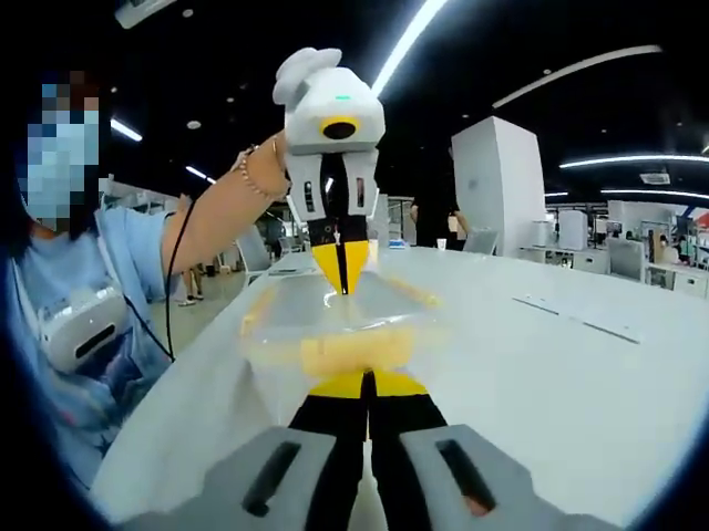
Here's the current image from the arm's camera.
Query: Camera distance of point [343, 364]? Tell me briefly.
Result: The camera sees point [343, 364] at a depth of 0.119 metres.
Query: Range to point [532, 201]? Tell me briefly.
Result: From the viewpoint of this photo, point [532, 201] is 2.731 metres away.
Query: Of the two, point [400, 399] and point [542, 235], which one is farther back? Tell me briefly.
Result: Comparing how far point [400, 399] and point [542, 235] are from the camera, the farther is point [542, 235].
